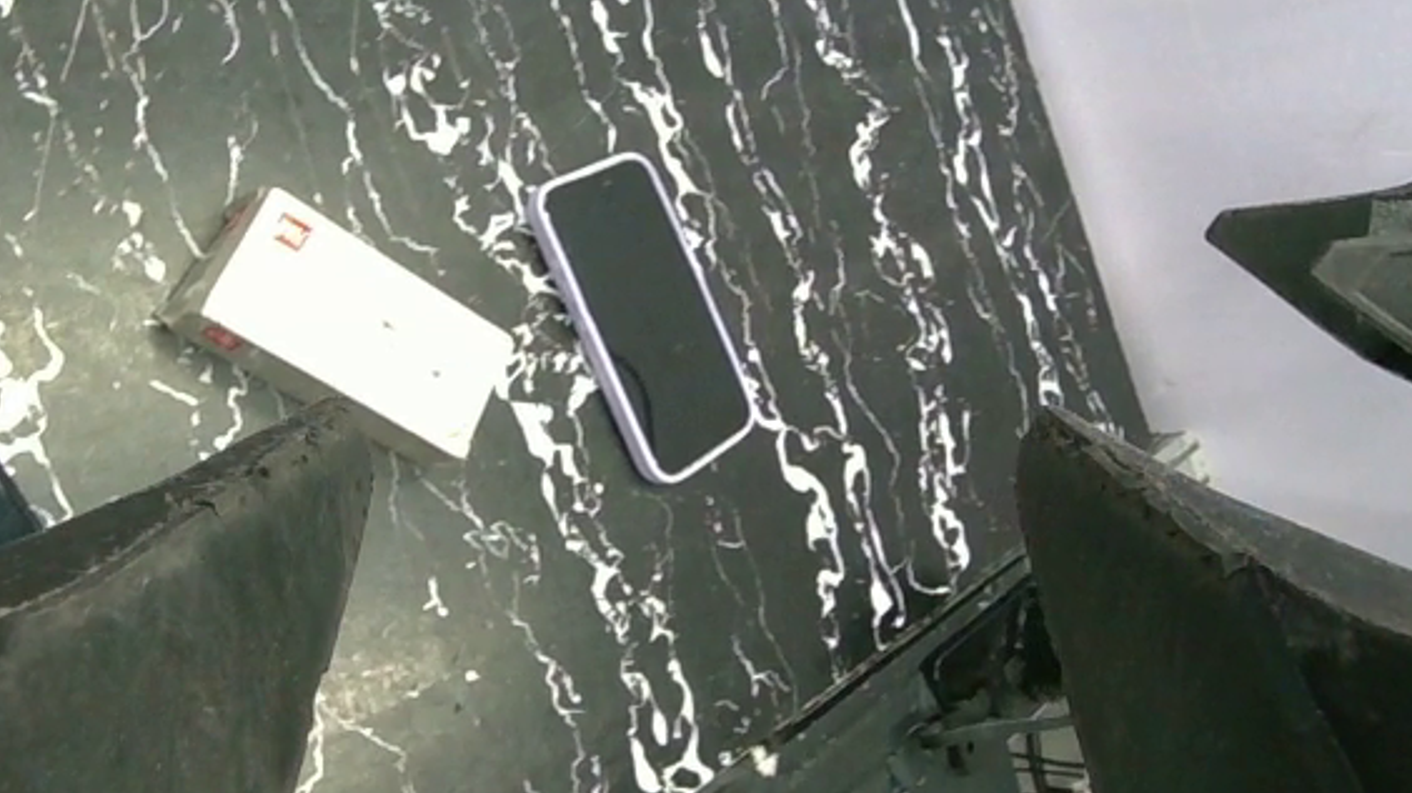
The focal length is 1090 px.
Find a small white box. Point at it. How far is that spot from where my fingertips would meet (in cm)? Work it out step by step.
Where the fingertips would meet: at (689, 412), depth: about 14.9 cm
Small white box: at (294, 298), depth: about 38.2 cm
Ahead = object depth - fingertip depth = 38.2 - 14.9 = 23.3 cm
Right of the fingertips: about -14.3 cm
Down from the fingertips: about -1.2 cm
Straight-line distance = sqrt(ahead^2 + right^2 + down^2) = sqrt(23.3^2 + (-14.3)^2 + (-1.2)^2) = 27.4 cm
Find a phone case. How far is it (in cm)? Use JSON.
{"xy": [657, 474], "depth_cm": 49.9}
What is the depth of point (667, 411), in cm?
51.0
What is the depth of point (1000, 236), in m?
0.758
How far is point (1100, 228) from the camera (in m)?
0.847
